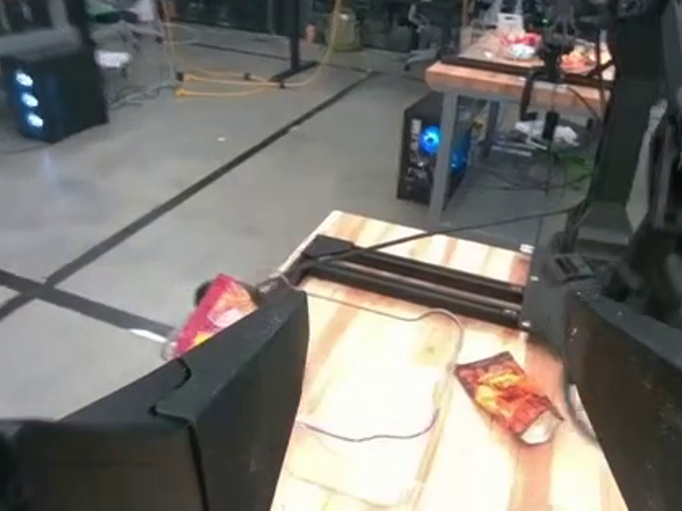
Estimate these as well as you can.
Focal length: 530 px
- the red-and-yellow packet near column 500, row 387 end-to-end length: 11.7cm
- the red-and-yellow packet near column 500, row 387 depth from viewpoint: 59.5cm
